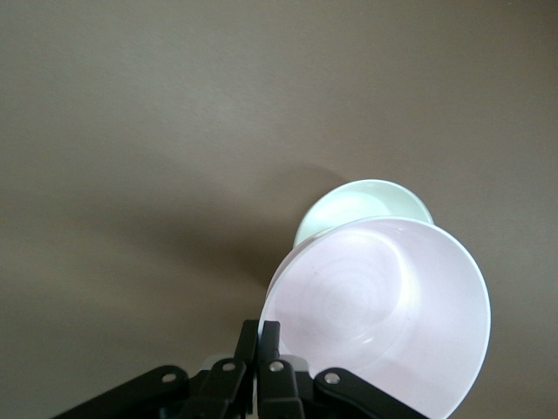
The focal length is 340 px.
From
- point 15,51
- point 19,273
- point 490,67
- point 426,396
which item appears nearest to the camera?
point 426,396

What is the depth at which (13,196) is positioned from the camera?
10.29 inches

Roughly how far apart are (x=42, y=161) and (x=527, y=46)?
42.9 cm

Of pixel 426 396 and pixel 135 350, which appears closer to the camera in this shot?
pixel 426 396

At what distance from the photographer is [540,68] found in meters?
0.313

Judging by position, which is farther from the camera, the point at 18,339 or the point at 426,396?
the point at 18,339

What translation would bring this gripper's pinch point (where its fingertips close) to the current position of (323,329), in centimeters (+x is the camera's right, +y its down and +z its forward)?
(3.6, 0.8, 3.9)

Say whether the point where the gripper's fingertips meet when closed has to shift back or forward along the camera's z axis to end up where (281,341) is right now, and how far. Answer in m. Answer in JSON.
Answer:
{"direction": "forward", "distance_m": 0.032}

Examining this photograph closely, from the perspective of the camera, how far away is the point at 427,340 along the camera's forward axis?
0.605 ft

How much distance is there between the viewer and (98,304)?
28.5cm

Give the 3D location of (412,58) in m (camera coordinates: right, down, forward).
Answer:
(0.115, -0.136, 0.294)

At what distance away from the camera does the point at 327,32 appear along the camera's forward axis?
27.9cm

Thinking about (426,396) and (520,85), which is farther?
(520,85)

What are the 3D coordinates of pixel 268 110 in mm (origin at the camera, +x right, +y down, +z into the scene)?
(-11, -86, 282)

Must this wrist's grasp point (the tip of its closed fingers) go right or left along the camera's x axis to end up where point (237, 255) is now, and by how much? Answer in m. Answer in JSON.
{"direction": "left", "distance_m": 0.029}

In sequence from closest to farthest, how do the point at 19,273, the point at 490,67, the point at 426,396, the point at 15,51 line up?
the point at 426,396 → the point at 15,51 → the point at 19,273 → the point at 490,67

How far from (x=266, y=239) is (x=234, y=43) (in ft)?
0.538

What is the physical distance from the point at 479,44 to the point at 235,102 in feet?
0.737

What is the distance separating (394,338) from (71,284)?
25.5cm

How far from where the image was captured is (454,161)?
0.316 meters

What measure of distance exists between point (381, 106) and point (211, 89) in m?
0.146

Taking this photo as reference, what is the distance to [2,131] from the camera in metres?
0.253

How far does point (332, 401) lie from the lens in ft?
0.334

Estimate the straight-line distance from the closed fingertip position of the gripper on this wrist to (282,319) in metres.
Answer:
0.034

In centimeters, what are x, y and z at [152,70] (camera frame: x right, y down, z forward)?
(-10.1, -11.2, 26.3)

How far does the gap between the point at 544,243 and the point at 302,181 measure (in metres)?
0.266

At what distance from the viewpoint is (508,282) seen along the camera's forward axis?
348 millimetres
